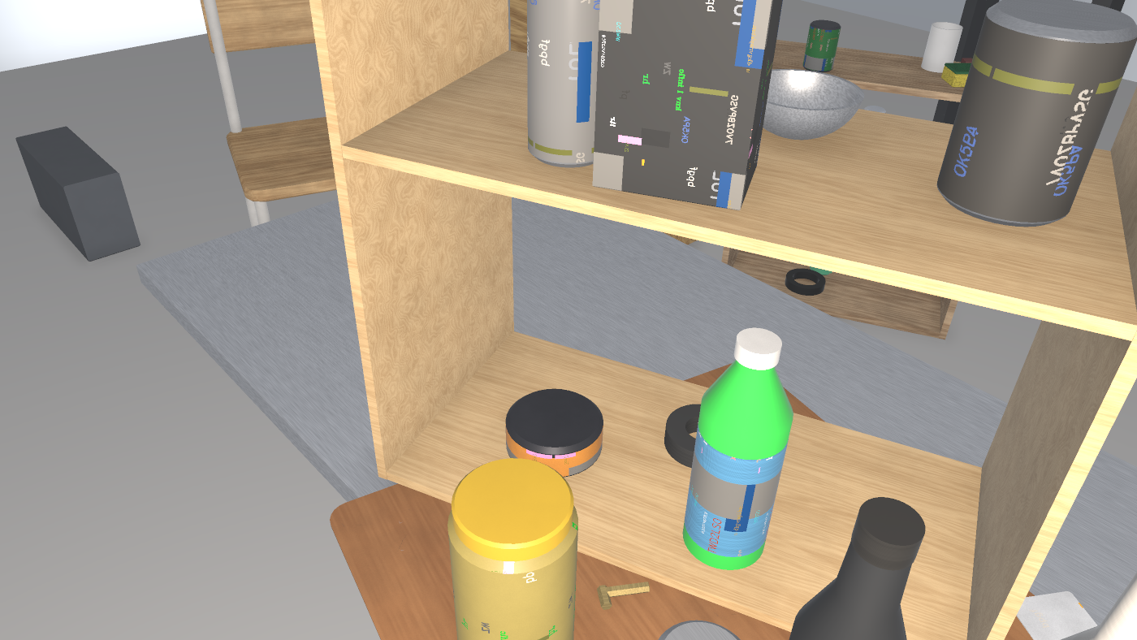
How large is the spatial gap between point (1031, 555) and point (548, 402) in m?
0.391

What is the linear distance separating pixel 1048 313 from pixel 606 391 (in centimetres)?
45.7

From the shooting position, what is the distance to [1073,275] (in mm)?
443

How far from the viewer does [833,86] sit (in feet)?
1.988

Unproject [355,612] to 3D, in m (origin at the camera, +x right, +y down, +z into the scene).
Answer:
(-0.397, 0.545, 1.591)

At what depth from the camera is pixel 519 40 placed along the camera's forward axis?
9.368 ft

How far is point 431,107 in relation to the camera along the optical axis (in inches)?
24.43

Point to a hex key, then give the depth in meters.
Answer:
(620, 591), 0.636 meters

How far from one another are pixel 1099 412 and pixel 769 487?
8.96 inches

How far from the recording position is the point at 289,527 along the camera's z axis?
175.7 centimetres

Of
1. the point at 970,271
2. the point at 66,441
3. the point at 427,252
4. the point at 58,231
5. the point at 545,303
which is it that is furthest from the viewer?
the point at 58,231

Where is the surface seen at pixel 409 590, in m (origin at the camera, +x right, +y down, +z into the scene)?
(-0.119, 0.203, 0.640)

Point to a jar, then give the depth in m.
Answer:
[513,552], 0.499 m

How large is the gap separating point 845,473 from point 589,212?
0.380 m

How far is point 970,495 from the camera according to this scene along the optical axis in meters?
0.721

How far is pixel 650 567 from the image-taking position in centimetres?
65.2

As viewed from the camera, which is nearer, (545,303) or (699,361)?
(699,361)

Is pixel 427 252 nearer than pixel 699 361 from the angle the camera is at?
Yes

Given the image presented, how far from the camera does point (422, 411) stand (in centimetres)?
76.1
